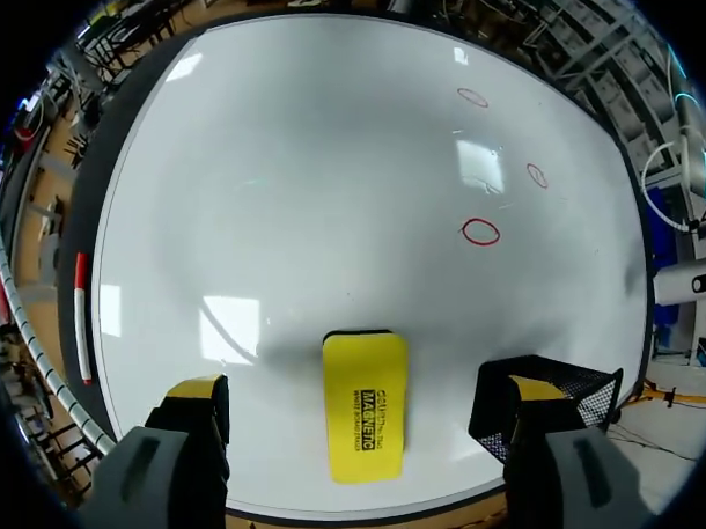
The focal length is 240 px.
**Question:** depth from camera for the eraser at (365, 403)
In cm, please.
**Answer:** The estimated depth of the eraser at (365, 403) from the camera is 12.6 cm.

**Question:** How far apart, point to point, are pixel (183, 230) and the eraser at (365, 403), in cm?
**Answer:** The distance from pixel (183, 230) to the eraser at (365, 403) is 17.5 cm.

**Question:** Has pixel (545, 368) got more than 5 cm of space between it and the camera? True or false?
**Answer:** True.

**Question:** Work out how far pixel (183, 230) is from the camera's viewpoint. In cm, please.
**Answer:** Pixel (183, 230) appears at a camera distance of 15.2 cm.

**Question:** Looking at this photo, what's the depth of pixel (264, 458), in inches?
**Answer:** Pixel (264, 458) sits 5.4 in from the camera.

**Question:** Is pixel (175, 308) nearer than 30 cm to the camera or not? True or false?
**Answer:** True.

